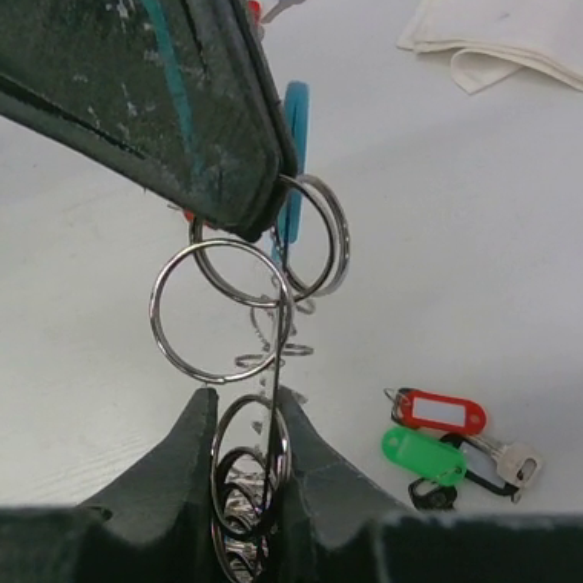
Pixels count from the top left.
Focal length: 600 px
Query: Ignoring the half of the frame that the green tag near (430, 459) is in, which half remains to look at, right or left?
Result: left
Query: To spot the red-tagged key near (419, 410) near the end of an edge-to-edge sweep of the photo, should the sweep begin at the right or left edge?
Result: left
Query: For the longest reach from an image edge to the red-tagged key near (419, 410), should the arm enter from the right or left edge?
Result: left
Query: Would pulling the green tag near (430, 459) to the right bring it closer to the centre of the photo?
Result: no
